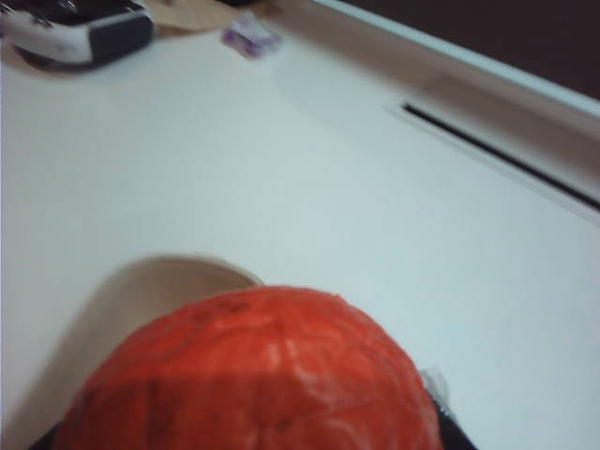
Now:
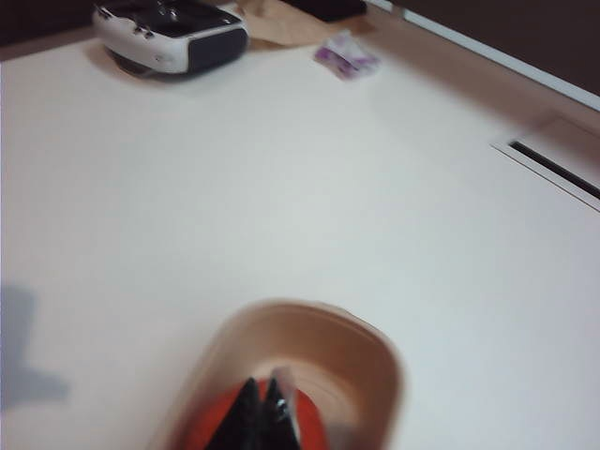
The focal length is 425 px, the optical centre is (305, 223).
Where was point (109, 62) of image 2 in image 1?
[19, 60]
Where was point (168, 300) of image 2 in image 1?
[65, 273]
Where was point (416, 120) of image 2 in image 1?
[317, 92]
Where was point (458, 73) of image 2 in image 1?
[359, 47]
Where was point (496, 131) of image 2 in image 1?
[389, 96]
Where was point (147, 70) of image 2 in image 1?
[51, 62]
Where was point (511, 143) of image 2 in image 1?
[404, 106]
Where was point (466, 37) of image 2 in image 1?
[366, 13]
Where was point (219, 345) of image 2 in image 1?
[98, 300]
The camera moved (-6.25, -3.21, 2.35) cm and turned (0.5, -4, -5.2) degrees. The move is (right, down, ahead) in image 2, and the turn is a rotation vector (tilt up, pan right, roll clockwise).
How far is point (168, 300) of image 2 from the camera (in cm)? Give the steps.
Same point in image 1: (65, 273)
Lens distortion: small
With the camera's turn undone = (65, 273) rotated by (-0.5, 4, 5.2) degrees = (99, 255)
Disparity in x = 99 − 168 = -69 px
Pixels from centre = 99 − 305 = -206 px
Depth = (focal length × move right − pixels from centre × move ahead) / disparity = (425 × (-6.25) − (-206) × 2.35) / (-69) = (-2656.25 − (-484.1)) / (-69) = -2172.15 / (-69) = 31.5 cm
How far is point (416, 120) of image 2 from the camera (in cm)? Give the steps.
Same point in image 1: (317, 92)
Lens distortion: small
With the camera's turn undone = (317, 92) rotated by (-0.5, 4, 5.2) degrees = (358, 98)
Disparity in x = 358 − 416 = -58 px
Pixels from centre = 358 − 305 = 53 px
Depth = (focal length × move right − pixels from centre × move ahead) / disparity = (425 × (-6.25) − 53 × 2.35) / (-58) = (-2656.25 − 124.55) / (-58) = -2780.8 / (-58) = 47.9 cm
